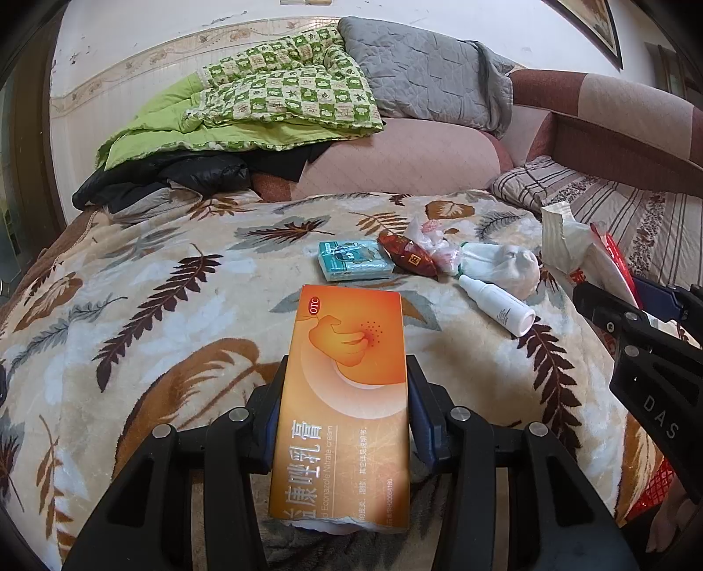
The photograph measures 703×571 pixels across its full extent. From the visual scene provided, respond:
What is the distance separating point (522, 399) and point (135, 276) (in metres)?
0.43

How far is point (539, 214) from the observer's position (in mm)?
538

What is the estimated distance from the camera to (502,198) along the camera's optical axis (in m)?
0.64

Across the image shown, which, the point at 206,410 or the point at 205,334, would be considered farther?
the point at 205,334

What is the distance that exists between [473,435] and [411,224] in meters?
0.30

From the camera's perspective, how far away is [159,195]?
430 millimetres

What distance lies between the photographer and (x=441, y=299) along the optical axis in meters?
0.27

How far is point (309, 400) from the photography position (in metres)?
0.09

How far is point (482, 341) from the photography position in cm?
21.6

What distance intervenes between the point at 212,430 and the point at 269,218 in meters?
0.44

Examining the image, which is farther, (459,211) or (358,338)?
(459,211)

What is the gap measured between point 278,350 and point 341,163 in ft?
1.70

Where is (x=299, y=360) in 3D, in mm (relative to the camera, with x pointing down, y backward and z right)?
(25, -97, -19)

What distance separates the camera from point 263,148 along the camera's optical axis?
51.6 cm

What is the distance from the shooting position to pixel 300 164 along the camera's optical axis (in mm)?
567

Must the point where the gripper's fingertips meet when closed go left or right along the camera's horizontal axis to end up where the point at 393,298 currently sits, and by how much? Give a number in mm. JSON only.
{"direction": "right", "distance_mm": 20}

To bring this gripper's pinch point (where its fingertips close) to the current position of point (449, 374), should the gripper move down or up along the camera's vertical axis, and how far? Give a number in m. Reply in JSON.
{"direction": "down", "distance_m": 0.027}

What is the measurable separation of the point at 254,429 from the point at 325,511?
0.113ft

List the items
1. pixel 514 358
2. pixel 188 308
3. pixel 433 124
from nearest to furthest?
pixel 514 358, pixel 188 308, pixel 433 124

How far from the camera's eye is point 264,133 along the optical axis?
1.663 feet

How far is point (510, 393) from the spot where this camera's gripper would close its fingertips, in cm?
13.0

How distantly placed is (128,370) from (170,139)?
1.666 feet

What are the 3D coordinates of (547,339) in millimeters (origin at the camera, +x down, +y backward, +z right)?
(46, -211, 194)

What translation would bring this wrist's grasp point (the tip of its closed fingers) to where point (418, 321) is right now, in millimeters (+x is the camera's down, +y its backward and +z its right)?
(-9, -109, 62)

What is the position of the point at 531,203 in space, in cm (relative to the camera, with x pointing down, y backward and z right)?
(-22.8, -55.2, 46.5)

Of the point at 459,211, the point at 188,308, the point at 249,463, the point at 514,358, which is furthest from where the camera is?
the point at 459,211

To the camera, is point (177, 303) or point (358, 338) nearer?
point (358, 338)
